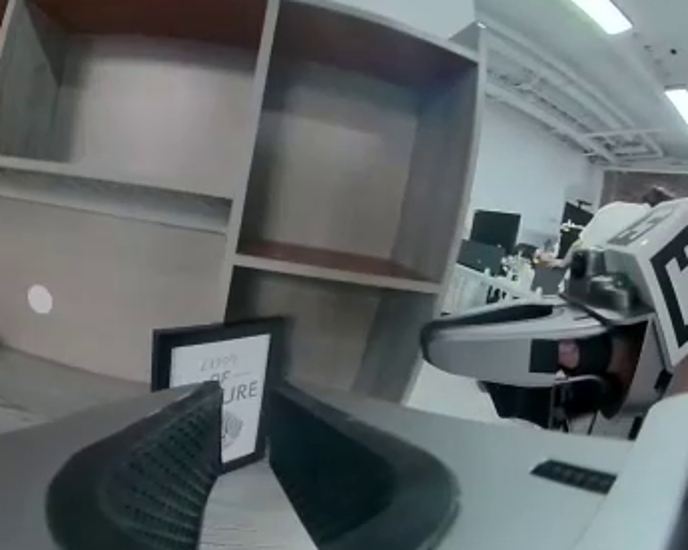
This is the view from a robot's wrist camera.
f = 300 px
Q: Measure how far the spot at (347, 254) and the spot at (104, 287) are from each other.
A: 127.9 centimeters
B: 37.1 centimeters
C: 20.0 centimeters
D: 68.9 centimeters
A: B: 37.1 centimeters
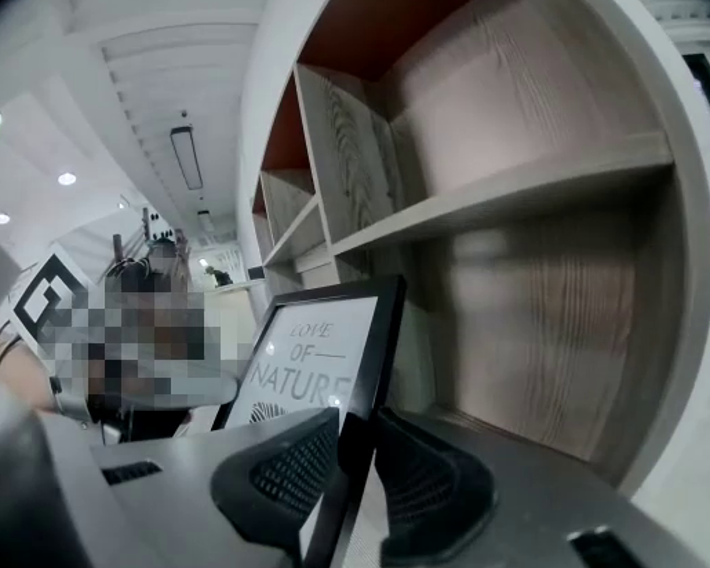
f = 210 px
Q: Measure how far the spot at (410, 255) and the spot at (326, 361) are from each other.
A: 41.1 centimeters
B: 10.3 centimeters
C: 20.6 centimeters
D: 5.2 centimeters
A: C: 20.6 centimeters
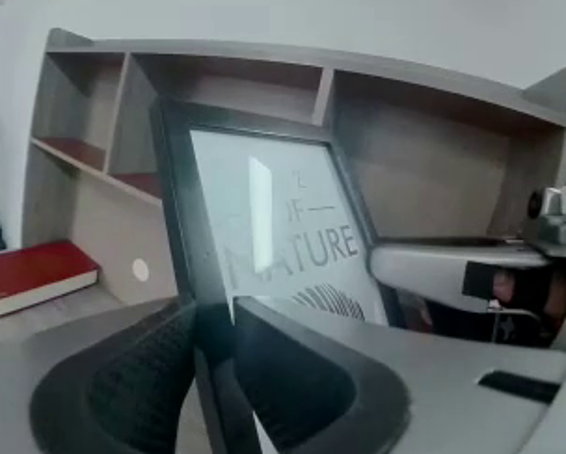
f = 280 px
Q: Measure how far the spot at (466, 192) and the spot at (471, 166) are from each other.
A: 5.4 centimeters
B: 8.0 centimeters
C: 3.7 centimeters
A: C: 3.7 centimeters
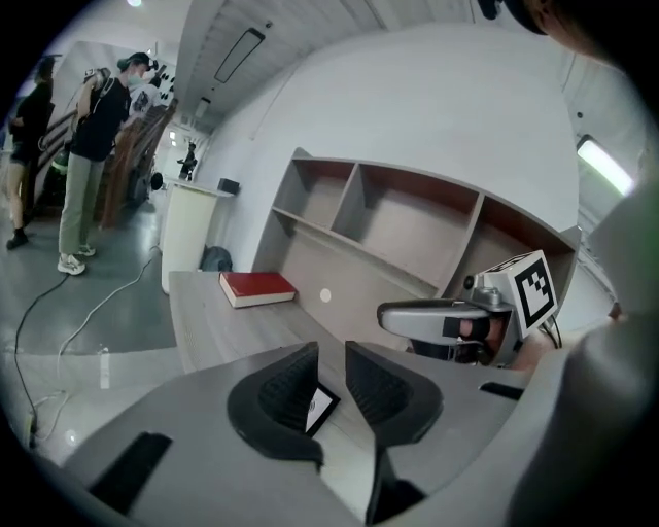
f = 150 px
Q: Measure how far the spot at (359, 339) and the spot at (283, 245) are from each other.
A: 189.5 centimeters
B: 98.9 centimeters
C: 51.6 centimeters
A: C: 51.6 centimeters
